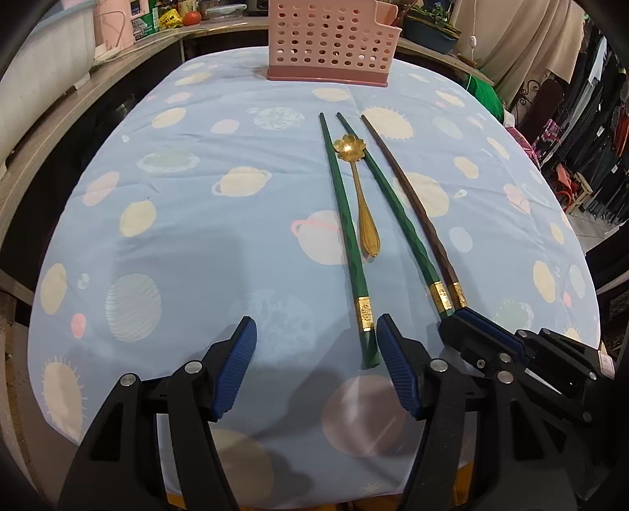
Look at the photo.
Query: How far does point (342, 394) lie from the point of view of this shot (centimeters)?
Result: Approx. 11.1 centimeters
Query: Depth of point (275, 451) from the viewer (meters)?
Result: Approx. 0.093 meters
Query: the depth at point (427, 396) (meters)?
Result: Approx. 0.062 meters
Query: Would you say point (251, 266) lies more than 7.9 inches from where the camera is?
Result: No
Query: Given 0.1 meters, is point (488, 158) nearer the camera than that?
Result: No
